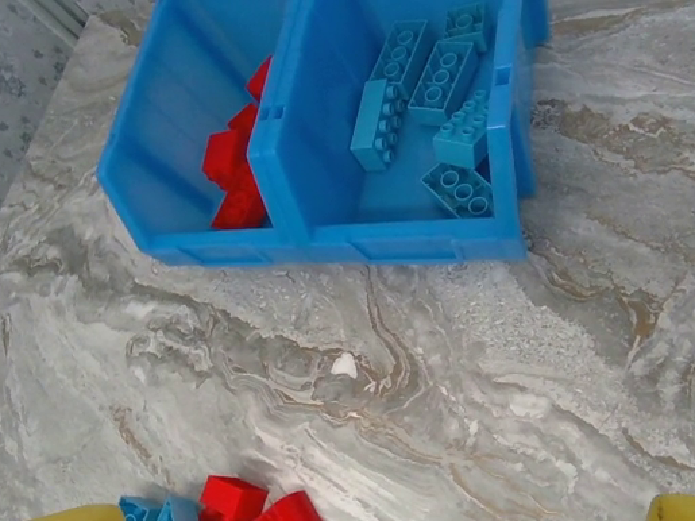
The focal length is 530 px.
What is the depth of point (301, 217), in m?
0.350
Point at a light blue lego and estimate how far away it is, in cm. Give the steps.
Pixel: (452, 66)
Edges: (426, 124), (462, 44)
Apparent size = sqrt((462 - 426)^2 + (124 - 44)^2) = 88 px
True size ≈ 6.9 cm
Depth = focal length * true size / apparent size = 530 * 6.9 / 88 = 41.6 cm
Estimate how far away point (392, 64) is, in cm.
42.6
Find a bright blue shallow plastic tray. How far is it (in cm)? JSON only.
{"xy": [332, 212], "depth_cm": 38.6}
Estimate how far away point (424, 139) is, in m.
0.417
